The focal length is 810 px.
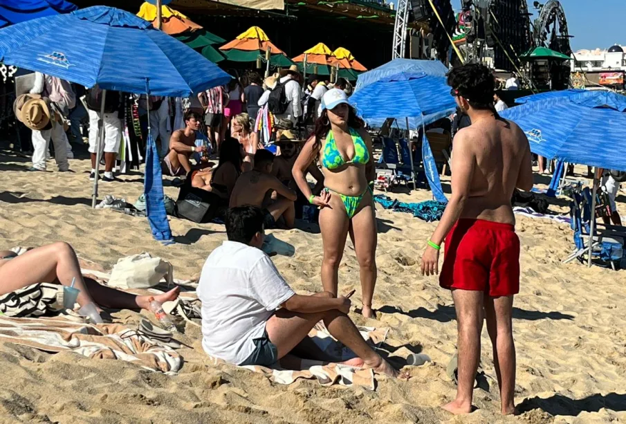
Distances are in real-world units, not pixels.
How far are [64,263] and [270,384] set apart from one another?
1552 millimetres

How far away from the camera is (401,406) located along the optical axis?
3.79 meters

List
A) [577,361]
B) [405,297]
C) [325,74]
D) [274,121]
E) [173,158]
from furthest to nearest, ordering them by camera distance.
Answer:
[325,74], [274,121], [173,158], [405,297], [577,361]

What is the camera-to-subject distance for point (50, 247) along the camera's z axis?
4.72m

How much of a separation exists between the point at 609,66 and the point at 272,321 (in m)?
73.2

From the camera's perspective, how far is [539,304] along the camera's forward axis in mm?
6859

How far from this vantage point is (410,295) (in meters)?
6.48

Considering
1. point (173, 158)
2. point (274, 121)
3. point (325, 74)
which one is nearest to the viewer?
point (173, 158)

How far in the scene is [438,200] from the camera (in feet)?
31.4

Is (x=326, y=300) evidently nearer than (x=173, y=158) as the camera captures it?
Yes

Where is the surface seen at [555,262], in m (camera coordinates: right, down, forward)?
(2.57, 0.53, 8.62)

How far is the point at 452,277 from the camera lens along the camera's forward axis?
144 inches

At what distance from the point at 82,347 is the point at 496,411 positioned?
205cm

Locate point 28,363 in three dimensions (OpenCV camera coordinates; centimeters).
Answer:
(-127, 67, 362)

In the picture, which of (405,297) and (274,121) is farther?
(274,121)

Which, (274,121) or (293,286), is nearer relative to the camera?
(293,286)

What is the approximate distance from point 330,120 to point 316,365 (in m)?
1.69

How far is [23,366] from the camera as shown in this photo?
3.56m

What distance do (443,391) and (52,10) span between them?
28.6 feet

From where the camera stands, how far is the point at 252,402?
11.9ft

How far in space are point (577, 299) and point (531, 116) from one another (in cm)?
242

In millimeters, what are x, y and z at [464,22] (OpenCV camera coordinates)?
(5385, -6737, 28938)

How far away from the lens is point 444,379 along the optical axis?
14.4 ft
